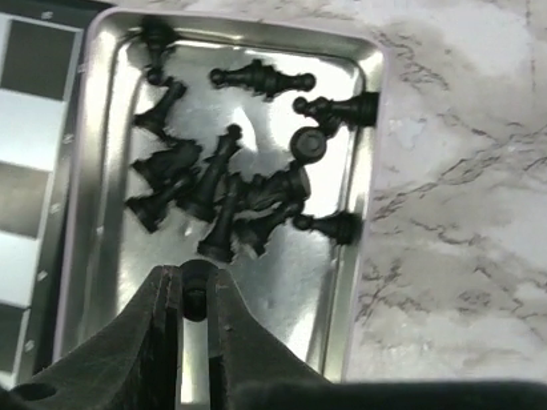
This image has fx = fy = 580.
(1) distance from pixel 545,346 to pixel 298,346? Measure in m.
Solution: They're about 0.115 m apart.
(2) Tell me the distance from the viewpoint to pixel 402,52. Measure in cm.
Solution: Maybe 27.0 cm.
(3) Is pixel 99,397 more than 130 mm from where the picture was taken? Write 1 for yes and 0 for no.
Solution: 0
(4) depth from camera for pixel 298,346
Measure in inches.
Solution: About 10.8 in from the camera.
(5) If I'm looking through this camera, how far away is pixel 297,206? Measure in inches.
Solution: 10.3 in, roughly.
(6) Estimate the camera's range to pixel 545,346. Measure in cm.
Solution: That's 28.2 cm.
